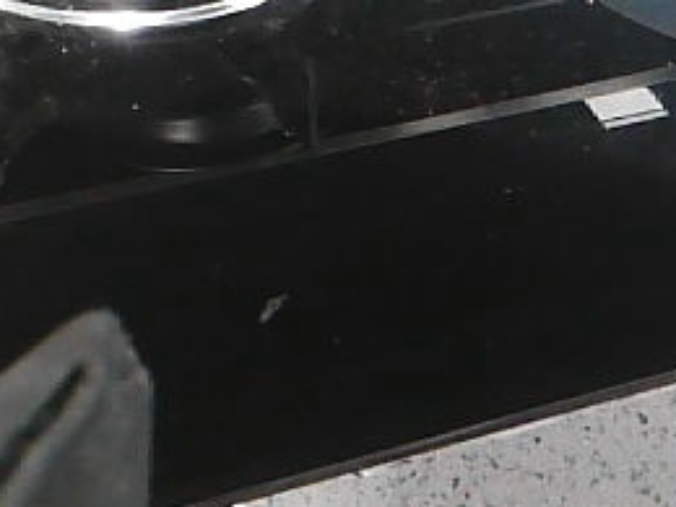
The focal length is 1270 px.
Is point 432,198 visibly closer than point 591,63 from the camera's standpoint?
Yes

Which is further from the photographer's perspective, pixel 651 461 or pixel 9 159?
pixel 9 159

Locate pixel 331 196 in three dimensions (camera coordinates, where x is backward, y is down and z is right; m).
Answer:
(-0.351, -0.016, -0.002)

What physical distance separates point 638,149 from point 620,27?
50 millimetres

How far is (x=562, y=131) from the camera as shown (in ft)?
1.197

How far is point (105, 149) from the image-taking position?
36.1 centimetres

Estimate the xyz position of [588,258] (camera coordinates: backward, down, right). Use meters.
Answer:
(-0.339, 0.002, 0.067)

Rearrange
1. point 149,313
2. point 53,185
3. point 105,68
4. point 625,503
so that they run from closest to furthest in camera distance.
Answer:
point 625,503, point 149,313, point 53,185, point 105,68

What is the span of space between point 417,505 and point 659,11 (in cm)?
18.3

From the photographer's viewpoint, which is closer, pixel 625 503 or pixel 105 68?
pixel 625 503

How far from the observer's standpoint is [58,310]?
33.0 centimetres

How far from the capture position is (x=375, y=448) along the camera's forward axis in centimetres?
30.8

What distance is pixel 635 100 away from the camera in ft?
1.221

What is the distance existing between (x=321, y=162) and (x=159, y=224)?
0.047m

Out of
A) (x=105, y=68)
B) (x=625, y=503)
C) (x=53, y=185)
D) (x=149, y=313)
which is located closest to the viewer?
(x=625, y=503)

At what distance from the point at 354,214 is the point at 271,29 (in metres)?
0.075

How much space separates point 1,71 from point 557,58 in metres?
0.165

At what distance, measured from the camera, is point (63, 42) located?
38.5 cm

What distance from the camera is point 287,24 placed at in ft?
1.281

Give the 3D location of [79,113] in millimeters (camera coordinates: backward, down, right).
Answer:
(-369, -40, -73)

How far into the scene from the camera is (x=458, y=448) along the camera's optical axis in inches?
12.21

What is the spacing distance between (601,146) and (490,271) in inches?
2.22

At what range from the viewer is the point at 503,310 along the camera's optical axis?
12.95 inches
